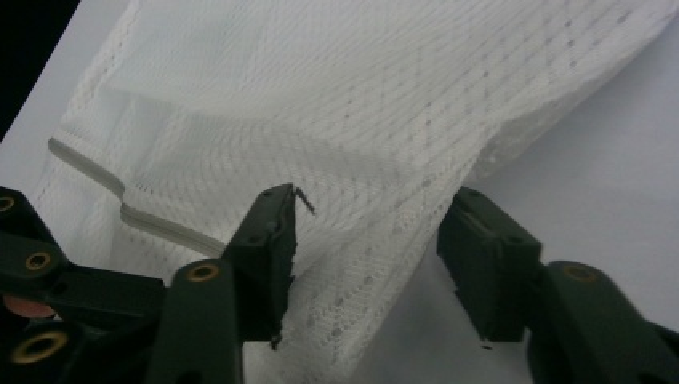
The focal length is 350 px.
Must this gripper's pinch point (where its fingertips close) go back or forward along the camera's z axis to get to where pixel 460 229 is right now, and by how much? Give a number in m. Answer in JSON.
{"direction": "back", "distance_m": 0.027}

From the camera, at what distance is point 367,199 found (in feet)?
0.40

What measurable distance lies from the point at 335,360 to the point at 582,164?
101 mm

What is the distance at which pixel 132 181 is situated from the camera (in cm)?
21.7

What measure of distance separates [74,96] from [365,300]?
1.114 feet

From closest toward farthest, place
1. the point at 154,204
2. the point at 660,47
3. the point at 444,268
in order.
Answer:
the point at 660,47 < the point at 444,268 < the point at 154,204

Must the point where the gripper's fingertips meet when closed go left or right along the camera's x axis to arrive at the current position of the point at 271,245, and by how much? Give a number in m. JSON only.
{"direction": "left", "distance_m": 0.023}

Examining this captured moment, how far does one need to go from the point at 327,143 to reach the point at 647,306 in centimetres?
12.1

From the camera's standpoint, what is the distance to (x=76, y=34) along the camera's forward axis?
14.13 inches

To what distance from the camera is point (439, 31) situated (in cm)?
14.9

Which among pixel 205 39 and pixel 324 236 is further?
pixel 205 39

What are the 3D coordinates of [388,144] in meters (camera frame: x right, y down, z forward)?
(0.018, -0.017, 0.129)

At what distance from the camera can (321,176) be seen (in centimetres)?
14.9

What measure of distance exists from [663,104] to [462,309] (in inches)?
3.60

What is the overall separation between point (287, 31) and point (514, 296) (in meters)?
0.19

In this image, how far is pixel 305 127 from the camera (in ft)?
0.54

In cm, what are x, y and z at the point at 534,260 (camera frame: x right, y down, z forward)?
(3.9, 1.4, 7.0)

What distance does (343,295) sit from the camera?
9.7 cm

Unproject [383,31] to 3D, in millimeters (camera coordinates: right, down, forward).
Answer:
(22, -79, 170)

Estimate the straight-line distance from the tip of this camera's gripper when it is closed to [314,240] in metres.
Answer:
0.03

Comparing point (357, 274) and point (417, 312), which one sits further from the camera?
point (417, 312)

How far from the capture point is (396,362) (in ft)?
0.41

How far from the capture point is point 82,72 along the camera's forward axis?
32.4 cm

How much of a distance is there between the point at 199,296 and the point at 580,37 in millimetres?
117

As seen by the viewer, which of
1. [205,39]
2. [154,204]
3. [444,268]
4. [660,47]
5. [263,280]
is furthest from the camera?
[205,39]

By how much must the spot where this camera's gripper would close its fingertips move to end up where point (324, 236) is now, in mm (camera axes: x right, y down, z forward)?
(-14, 10, 18)

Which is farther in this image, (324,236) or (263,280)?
(324,236)
